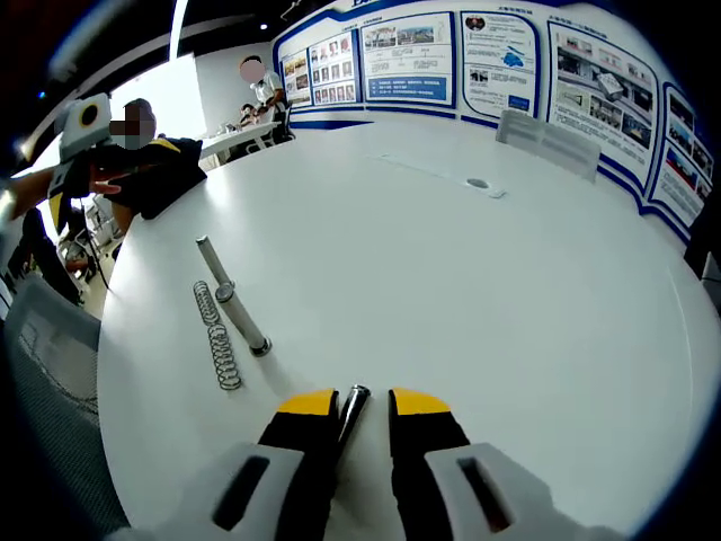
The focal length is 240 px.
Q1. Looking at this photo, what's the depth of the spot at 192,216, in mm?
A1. 337 millimeters

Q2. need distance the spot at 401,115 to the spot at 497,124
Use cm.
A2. 105.6 centimeters

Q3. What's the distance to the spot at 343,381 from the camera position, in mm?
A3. 134 millimeters

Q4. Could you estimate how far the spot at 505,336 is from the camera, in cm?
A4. 14.6 centimeters

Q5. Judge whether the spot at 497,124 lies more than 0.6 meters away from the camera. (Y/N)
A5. Y

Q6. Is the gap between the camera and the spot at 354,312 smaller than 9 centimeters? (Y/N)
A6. N

